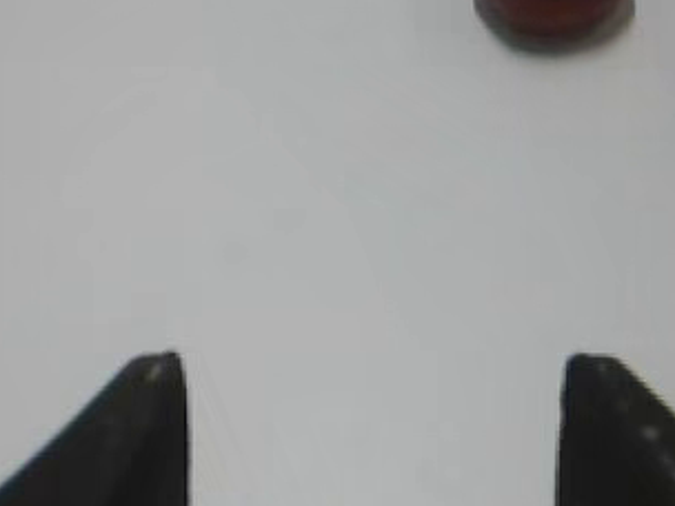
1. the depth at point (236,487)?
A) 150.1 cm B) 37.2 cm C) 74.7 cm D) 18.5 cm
B
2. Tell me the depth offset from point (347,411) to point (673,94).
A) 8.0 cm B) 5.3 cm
A
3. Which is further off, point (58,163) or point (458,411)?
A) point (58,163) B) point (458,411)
A
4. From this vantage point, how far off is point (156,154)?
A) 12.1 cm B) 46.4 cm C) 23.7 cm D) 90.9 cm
B
